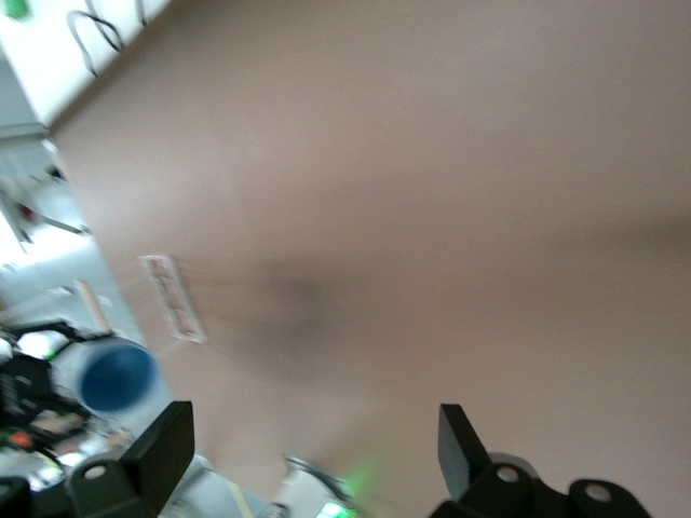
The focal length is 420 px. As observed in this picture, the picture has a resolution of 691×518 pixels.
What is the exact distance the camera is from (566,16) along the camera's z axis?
1.094 ft

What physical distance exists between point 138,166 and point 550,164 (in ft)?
2.694

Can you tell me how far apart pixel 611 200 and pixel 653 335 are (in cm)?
13.6

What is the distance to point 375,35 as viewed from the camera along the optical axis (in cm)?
44.2

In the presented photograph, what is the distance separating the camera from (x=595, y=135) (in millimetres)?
354

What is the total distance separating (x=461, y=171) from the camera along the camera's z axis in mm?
444

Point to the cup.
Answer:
(118, 378)

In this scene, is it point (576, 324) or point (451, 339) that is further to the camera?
point (451, 339)

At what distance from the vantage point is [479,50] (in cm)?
38.4

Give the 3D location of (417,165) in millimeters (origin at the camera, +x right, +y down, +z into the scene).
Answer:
(78, -108, 474)

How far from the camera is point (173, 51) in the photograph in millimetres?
662

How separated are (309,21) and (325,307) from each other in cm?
40.9

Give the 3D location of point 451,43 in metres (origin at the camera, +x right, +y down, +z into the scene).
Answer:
(0.099, -0.208, 0.397)

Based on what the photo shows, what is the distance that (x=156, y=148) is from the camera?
81.6 centimetres

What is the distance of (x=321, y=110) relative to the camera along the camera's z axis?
1.732ft

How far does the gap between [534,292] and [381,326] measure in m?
0.238

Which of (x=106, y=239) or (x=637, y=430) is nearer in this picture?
(x=637, y=430)

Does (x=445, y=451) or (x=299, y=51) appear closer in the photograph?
(x=445, y=451)
